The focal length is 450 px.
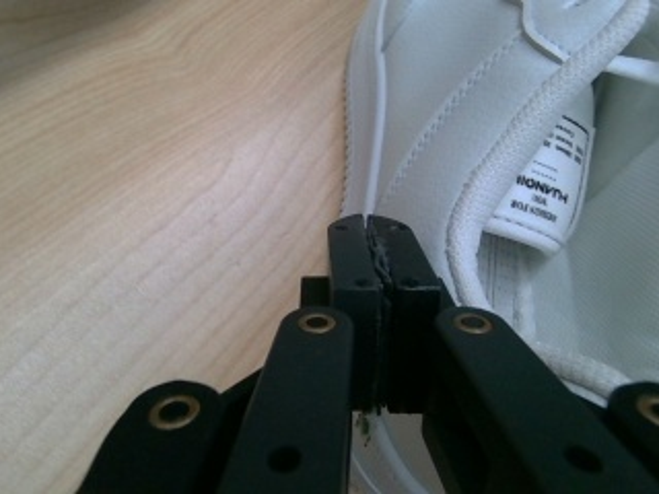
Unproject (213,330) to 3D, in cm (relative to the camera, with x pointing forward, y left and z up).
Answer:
(14.4, 3.8, -2.7)

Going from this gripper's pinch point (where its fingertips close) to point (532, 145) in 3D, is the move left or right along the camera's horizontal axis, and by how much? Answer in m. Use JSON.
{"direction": "right", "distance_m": 0.050}

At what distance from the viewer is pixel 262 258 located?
6.24 inches

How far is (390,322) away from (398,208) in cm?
5.9

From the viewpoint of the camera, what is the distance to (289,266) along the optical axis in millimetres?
161

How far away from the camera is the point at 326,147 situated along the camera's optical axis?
0.185 meters

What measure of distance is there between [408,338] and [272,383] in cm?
3.2

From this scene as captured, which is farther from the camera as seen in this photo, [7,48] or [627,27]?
[7,48]

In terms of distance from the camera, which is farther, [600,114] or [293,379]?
[600,114]

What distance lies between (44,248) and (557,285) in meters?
0.178

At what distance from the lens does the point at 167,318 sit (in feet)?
0.463

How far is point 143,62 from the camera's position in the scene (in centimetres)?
17.0

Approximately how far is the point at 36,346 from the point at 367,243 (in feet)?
0.331

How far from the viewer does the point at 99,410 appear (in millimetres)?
126

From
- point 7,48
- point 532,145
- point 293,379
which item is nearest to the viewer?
point 293,379

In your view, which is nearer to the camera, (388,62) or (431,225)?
(431,225)

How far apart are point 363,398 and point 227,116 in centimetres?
12.9

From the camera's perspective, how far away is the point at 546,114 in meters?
0.127

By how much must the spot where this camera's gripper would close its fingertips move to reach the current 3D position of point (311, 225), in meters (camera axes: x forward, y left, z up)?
(0.058, 0.015, 0.010)

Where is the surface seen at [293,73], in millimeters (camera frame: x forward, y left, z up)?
(193, 16, 75)

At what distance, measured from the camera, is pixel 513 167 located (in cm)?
12.6

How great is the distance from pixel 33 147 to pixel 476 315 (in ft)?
0.486

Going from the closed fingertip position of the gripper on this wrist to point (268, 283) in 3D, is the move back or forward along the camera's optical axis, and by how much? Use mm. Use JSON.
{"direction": "forward", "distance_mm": 45}

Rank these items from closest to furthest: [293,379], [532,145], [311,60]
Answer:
1. [293,379]
2. [532,145]
3. [311,60]

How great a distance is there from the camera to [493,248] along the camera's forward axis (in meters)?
0.175

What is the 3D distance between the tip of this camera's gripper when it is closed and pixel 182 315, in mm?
67

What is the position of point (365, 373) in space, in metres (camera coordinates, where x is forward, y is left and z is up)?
(0.083, -0.007, -0.024)
